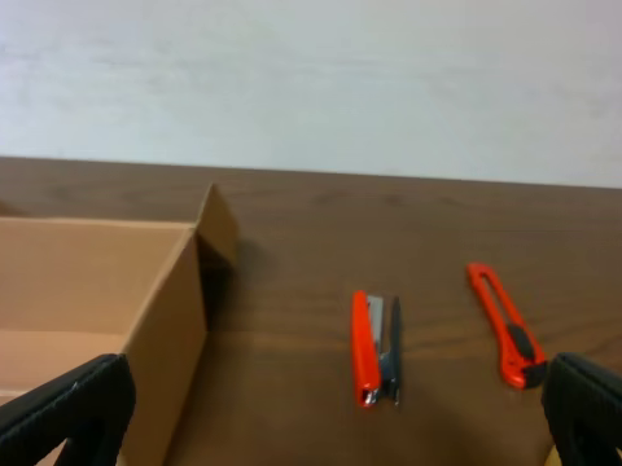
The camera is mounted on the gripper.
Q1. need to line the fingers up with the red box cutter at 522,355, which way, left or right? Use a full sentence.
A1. To line up with the red box cutter at 522,355, the gripper must shift right.

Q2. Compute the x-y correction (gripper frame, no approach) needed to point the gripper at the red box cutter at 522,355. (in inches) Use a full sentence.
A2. It's 5.5 inches right and 5.6 inches down in the gripper's frame.

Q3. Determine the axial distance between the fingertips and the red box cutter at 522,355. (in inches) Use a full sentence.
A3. Ignoring sideways offset, the red box cutter at 522,355 is ahead of the fingertips along the approach axis by 6.9 inches.

